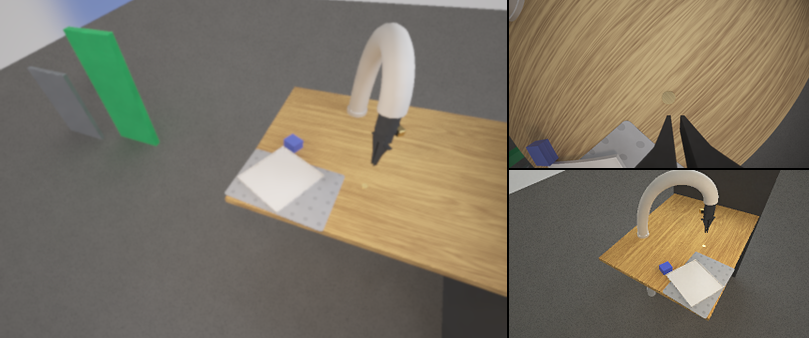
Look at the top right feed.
I need to move sideways to line up with the coin, and the move is 0.1 in left.
I need to move sideways to line up with the block, and the move is 10.9 in left.
Along where the gripper points, the separation between its tips and the block is 3.0 in.
The image puts the coin at a depth of 9.2 in.
In this camera frame, the fingers aim at the block once they move down.
